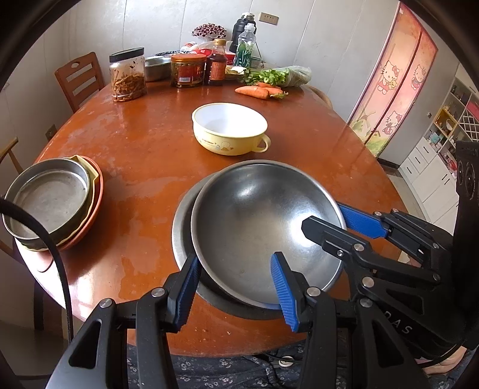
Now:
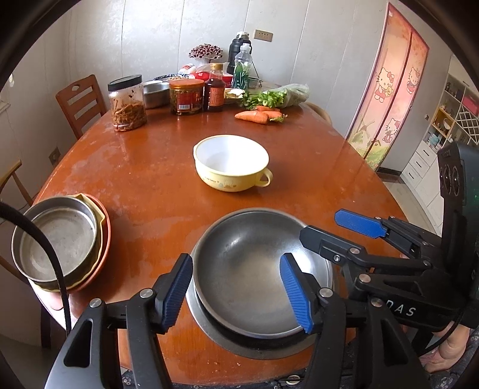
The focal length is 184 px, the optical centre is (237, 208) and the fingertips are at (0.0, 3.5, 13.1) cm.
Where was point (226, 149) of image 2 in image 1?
[225, 116]
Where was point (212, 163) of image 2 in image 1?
[210, 126]
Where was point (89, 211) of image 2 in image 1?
[83, 171]
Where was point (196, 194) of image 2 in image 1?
[192, 157]
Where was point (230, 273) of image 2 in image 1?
[230, 231]
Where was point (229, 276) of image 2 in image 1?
[228, 234]
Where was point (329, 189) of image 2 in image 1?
[327, 166]
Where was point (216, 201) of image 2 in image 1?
[212, 163]
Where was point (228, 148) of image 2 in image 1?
[226, 115]
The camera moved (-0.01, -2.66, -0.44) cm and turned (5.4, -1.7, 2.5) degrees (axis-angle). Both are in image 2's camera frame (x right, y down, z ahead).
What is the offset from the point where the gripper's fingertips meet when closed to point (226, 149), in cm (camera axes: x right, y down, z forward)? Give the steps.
Same point in image 1: (225, 116)
Lens distortion: too large to triangulate
Depth by eye ≈ 30.9 cm
Right of the camera ≈ -1.9 cm
Down from the camera ≈ -10.4 cm
From the fingertips = (right, down, depth) - fingertips = (-1.9, -10.4, 30.9) - (0.0, 3.5, 13.1) = (-1.9, -13.9, 17.8) cm
Between the fingers? no
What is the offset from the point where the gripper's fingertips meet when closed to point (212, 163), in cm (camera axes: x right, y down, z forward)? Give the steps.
Same point in image 1: (210, 126)
Lens distortion: too large to triangulate
Depth by eye ≈ 29.8 cm
Right of the camera ≈ -4.2 cm
Down from the camera ≈ -7.6 cm
From the fingertips = (right, down, depth) - fingertips = (-4.2, -7.6, 29.8) - (0.0, 3.5, 13.1) = (-4.2, -11.1, 16.7) cm
Between the fingers? no
